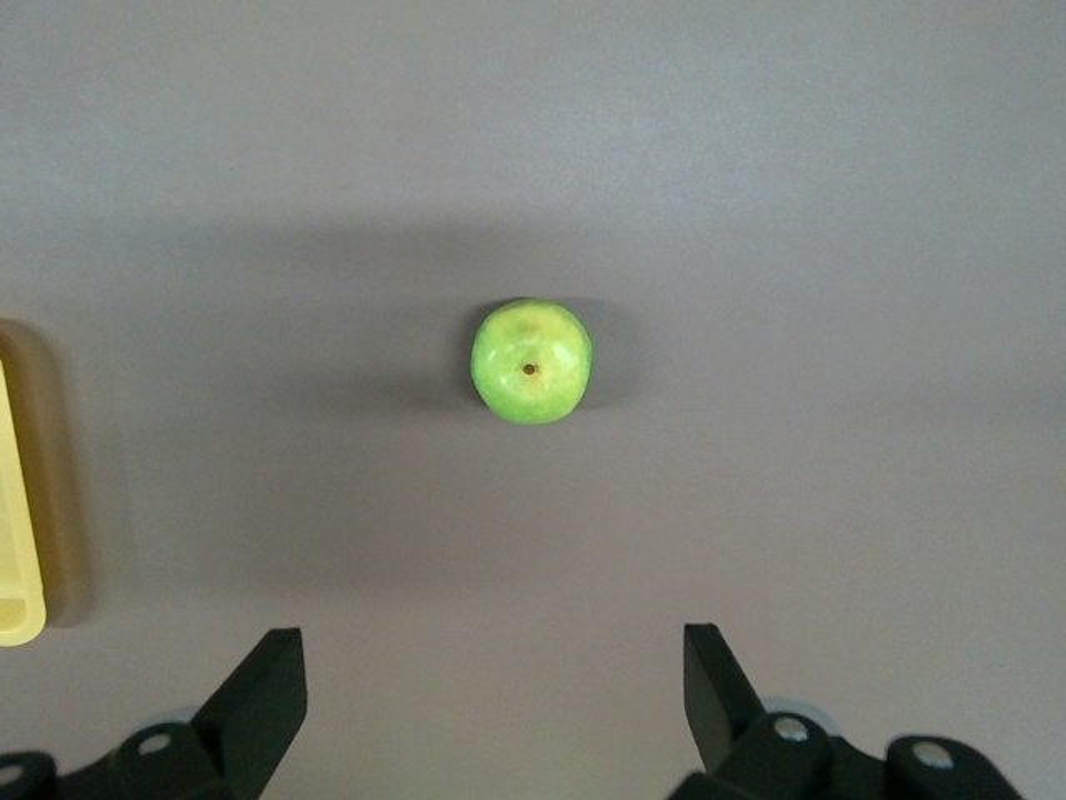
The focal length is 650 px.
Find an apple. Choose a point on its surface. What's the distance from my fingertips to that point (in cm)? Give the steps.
Where the fingertips would meet: at (494, 637), depth ≈ 16.4 cm
Apple: at (530, 359), depth ≈ 39.6 cm
Forward = object depth - fingertip depth = 39.6 - 16.4 = 23.2 cm
Right of the fingertips ≈ 0.7 cm
Down from the fingertips ≈ -8.6 cm
Distance = √(forward² + right² + down²) = √(23.2² + 0.7² + (-8.6)²) = 24.8 cm
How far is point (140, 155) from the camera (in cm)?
42.3
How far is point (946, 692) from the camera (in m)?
0.552
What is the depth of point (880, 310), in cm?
44.8
